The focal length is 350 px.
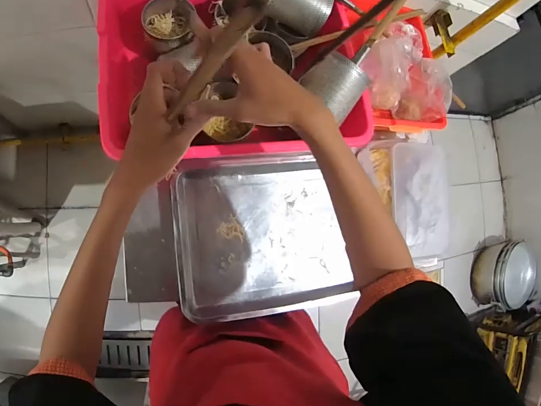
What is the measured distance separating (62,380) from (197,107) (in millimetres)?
481

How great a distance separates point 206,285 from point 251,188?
202mm

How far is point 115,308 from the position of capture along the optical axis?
137.0 cm

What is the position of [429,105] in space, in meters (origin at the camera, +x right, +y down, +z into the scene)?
(0.366, -0.204, 0.703)

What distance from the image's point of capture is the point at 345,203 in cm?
39.7

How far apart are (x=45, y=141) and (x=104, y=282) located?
129.7 cm

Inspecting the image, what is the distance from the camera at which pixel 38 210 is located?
131.1cm

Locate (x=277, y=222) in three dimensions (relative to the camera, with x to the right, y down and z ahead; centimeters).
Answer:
(1.3, 3.9, 68.9)

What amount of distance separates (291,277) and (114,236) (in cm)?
41.8

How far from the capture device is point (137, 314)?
1.41 m

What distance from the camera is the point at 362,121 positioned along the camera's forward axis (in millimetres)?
609

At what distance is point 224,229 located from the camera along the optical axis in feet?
2.13

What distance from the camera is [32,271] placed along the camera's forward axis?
1288mm

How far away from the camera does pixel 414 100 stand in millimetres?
708

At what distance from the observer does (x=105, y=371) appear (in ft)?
4.55

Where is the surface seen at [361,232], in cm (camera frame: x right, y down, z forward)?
(10.6, 3.5, 39.7)
